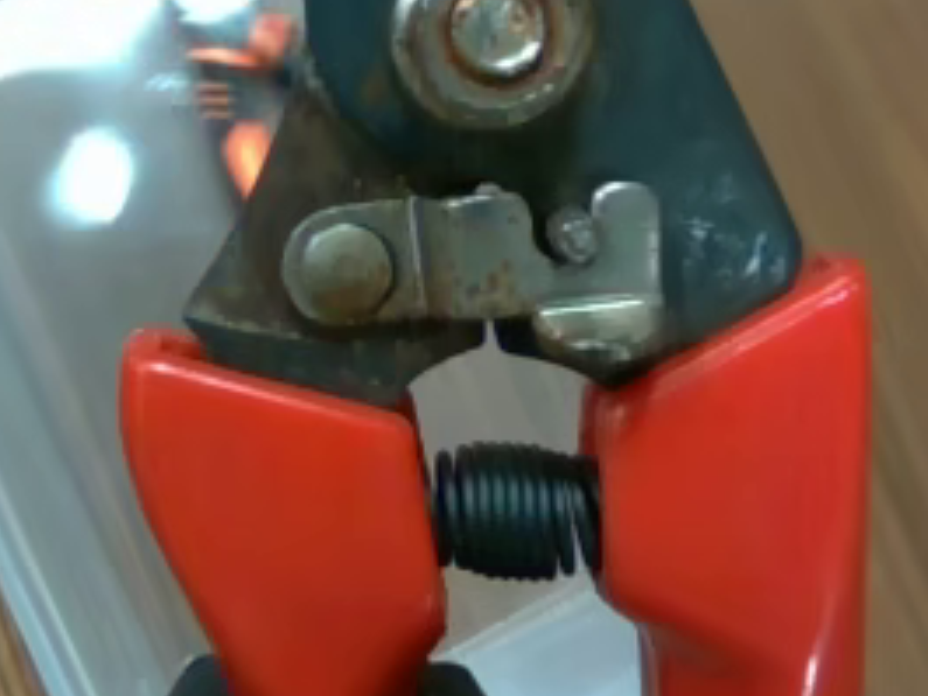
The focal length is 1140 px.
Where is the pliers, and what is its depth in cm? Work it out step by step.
Position in the image: (516, 183)
Edges: (196, 297), (868, 310)
Span in the image = sqrt((868 - 196)^2 + (310 - 297)^2) = 672 px
Physical span: about 4.6 cm
Distance from the camera = focal length * physical span / span in the image = 1140 * 4.6 / 672 = 7.8 cm
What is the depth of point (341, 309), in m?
0.077
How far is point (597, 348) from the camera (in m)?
0.078
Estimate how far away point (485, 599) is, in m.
0.360
